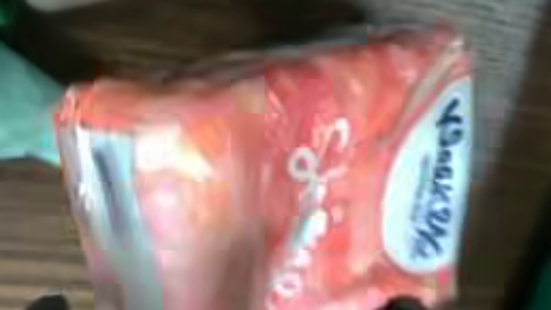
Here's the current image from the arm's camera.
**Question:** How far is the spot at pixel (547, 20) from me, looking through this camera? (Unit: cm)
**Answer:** about 15.6 centimeters

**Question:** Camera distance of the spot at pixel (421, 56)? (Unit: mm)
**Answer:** about 112 millimeters

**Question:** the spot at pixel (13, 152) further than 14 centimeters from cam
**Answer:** no

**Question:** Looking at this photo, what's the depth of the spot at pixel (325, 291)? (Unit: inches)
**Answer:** about 4.6 inches

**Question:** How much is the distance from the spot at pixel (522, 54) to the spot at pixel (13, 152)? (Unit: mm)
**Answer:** about 111 millimeters

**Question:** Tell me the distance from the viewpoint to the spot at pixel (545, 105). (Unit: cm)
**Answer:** about 16.4 centimeters

